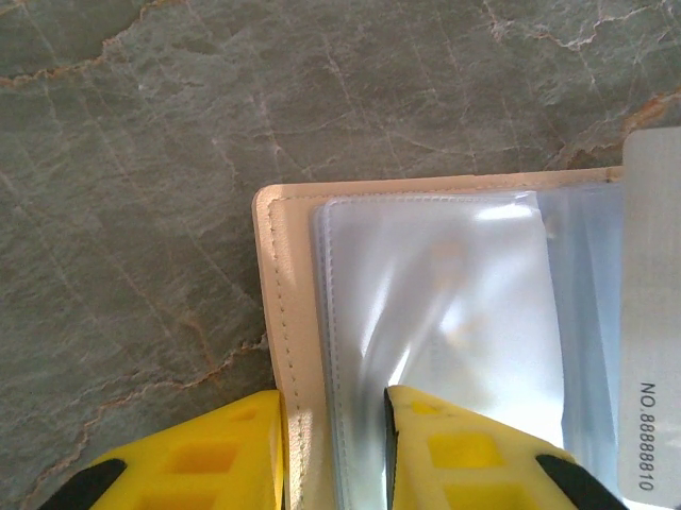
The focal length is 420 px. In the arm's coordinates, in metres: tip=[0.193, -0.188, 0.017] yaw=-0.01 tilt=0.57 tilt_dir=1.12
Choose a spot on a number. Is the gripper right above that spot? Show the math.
Number: at (646, 438)
Going straight down, the gripper lands at: (340, 410)
Gap right in the picture ≈ 0.067 m
Gap up in the picture ≈ -0.007 m
Picture right, in the arm's axes = (cos(yaw), sin(yaw)) = (cos(-0.01), sin(-0.01)) = (1.000, -0.010)
Picture up, in the arm's axes = (-sin(yaw), cos(yaw)) = (0.010, 1.000)
Move = gap right × picture right + gap up × picture up = 0.067 × (1.000, -0.010) + (-0.007) × (0.010, 1.000) = (0.067, -0.008) m
Goal = tip + move = (0.193, -0.188) + (0.067, -0.008) = (0.260, -0.196) m
Distance to move = √(0.067² + (-0.008)²) = 0.067 m
Lined up (within 0.02 m)? 0.067 ≥ 0.02, so no
